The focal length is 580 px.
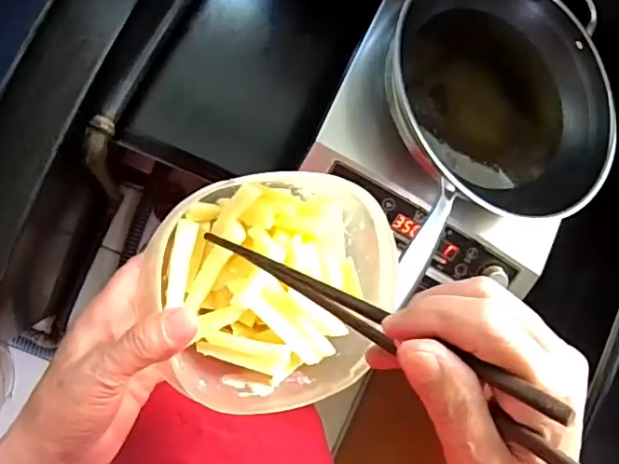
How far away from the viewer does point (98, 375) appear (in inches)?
11.12

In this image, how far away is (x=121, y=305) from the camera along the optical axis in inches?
12.96

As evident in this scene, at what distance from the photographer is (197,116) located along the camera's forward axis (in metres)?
1.78

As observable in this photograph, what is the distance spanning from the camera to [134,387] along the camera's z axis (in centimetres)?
35.3

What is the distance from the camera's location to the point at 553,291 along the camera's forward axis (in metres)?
0.94

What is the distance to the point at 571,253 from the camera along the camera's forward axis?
94.7 centimetres

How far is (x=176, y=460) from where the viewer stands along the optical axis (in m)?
0.39
